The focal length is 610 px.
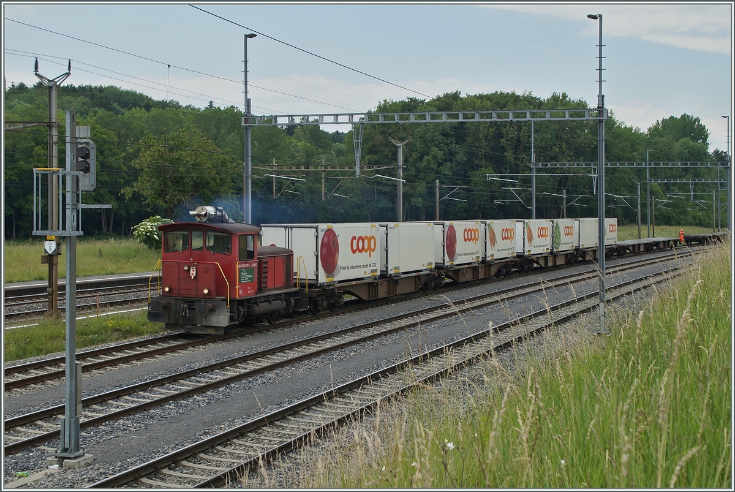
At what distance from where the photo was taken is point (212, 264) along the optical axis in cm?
1611

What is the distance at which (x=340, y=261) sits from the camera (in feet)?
65.1

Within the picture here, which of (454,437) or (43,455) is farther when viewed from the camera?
(43,455)

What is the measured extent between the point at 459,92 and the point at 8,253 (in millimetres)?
58391

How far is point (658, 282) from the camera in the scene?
83.6 ft

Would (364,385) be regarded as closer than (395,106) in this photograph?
Yes

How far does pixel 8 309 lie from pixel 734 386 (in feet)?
68.7

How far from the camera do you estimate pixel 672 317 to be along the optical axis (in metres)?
8.08

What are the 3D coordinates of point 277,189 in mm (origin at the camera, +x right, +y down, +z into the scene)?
(-8381, -5320, 57062)

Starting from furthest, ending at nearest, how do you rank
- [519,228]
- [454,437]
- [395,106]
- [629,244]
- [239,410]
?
[395,106], [629,244], [519,228], [239,410], [454,437]

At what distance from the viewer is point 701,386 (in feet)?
13.0

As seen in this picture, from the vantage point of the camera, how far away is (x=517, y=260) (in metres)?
32.2

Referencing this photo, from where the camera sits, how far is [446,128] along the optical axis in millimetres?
75562

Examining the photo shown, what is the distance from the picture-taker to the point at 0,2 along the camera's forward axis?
7.01 metres

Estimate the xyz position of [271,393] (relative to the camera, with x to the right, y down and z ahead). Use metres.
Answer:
(-1.74, 2.68, 11.10)

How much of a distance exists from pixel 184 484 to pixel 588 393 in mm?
4916

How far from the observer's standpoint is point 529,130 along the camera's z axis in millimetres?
76062

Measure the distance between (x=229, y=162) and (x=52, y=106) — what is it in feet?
84.7

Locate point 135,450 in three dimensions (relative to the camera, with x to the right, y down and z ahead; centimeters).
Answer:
(-319, 281, 839)

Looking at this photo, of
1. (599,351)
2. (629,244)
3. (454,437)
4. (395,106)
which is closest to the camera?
(454,437)

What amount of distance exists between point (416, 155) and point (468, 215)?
421 inches

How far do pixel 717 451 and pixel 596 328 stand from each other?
41.1 ft

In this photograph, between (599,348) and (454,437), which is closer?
(454,437)
